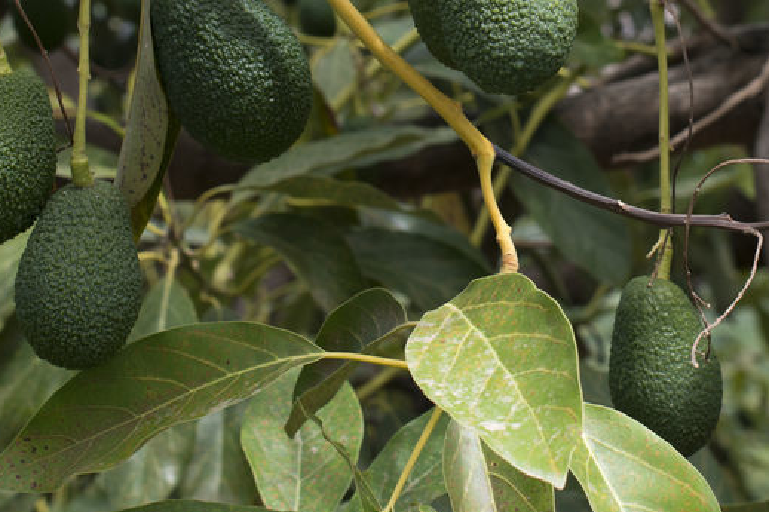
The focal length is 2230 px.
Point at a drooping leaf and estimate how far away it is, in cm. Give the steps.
Location: (505, 371)
Endpoints: (457, 296), (566, 480)
Span in the image = sqrt((566 - 457)^2 + (480 - 296)^2) = 214 px
True span ≈ 8.6 cm
Distance = focal length * true span / span in the image = 2230 * 8.6 / 214 = 89.6 cm
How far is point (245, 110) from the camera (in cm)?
101.4
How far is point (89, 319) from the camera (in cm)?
99.0
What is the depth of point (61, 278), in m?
0.99
